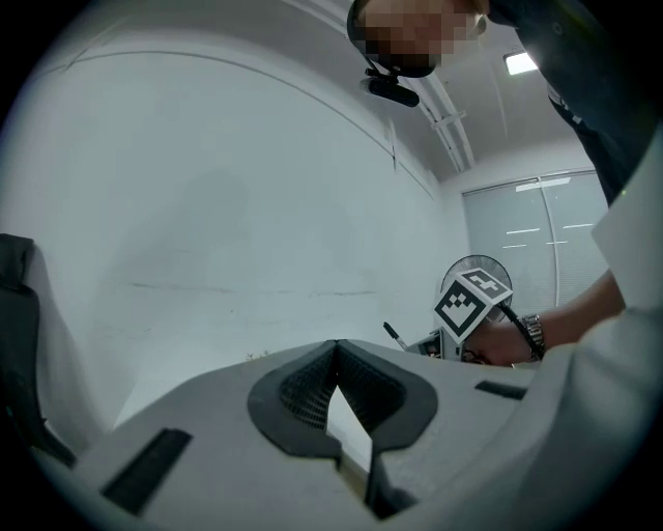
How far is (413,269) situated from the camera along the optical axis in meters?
1.187

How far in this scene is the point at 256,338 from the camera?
49.2cm

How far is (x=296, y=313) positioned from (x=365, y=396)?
1.814 feet

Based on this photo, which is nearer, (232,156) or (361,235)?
(232,156)

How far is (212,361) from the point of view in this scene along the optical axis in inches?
15.52

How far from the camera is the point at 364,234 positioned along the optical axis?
0.853 m

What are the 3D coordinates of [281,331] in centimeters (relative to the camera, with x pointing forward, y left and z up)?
(54.9, 19.8, -25.3)

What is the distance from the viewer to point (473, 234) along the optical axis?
5.656ft

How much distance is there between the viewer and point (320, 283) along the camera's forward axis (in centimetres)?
66.6

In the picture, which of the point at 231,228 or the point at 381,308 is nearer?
the point at 231,228

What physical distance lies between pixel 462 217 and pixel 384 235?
1826 millimetres

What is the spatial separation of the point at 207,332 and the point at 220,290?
14.4 cm

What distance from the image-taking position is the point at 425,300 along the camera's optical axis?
1303mm

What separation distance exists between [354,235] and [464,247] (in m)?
1.960

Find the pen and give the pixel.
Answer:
(394, 335)

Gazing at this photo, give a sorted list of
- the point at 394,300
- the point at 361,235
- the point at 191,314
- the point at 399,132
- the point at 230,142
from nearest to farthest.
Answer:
1. the point at 191,314
2. the point at 230,142
3. the point at 361,235
4. the point at 394,300
5. the point at 399,132

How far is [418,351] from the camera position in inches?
8.74

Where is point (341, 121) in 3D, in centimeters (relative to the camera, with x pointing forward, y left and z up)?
(83.4, -5.3, 96.3)
